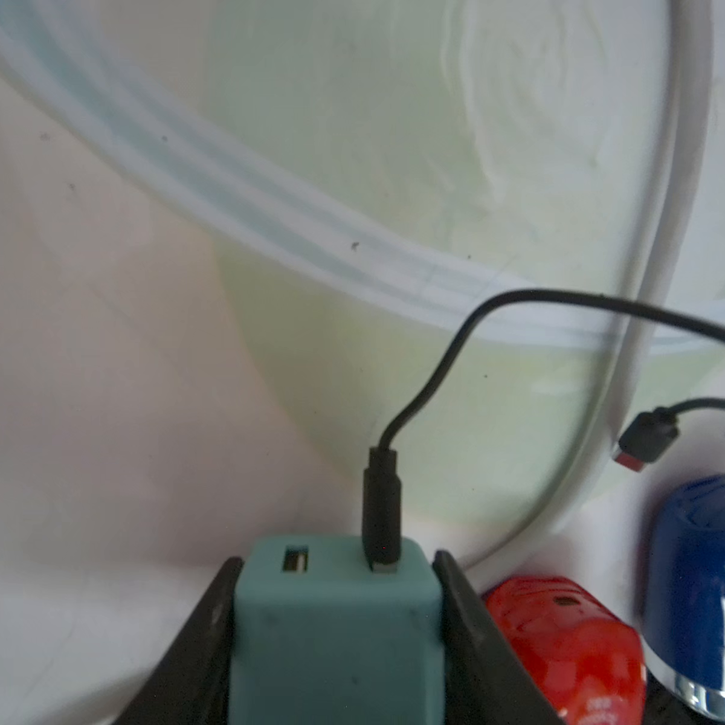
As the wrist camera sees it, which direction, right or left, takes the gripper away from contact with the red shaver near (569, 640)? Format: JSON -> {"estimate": "left"}
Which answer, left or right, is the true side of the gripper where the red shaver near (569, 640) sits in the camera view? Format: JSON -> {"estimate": "right"}
